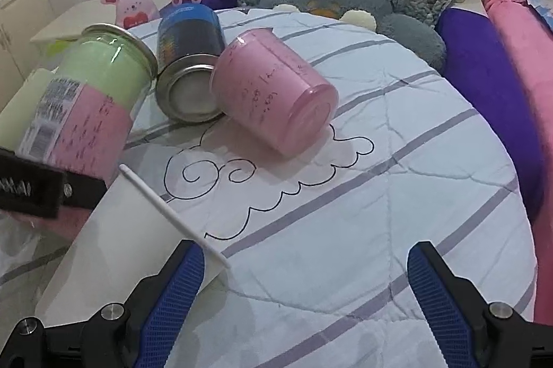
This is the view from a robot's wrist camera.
### A hand sweeping in sideways from the left side of the frame would come level with which one first, the pink cup near column 264, row 86 or the white paper cup near column 129, row 237?
A: the pink cup B: the white paper cup
B

### Is it true that the pink cup near column 264, row 86 is closer to the camera than the white paper cup near column 129, row 237?
A: yes B: no
B

### First claim: the pink cup near column 264, row 86 is not nearer the camera than the white paper cup near column 129, row 237. Second claim: the white paper cup near column 129, row 237 is not nearer the camera than the pink cup near column 264, row 86. Which is mistaken, the first claim or the second claim?
A: the second claim B: the first claim
A

### Suppose a tracker confused the two and placed the white paper cup near column 129, row 237 at the pink cup near column 264, row 86's location. In the image, is its error toward the right or left?
A: left B: right
B

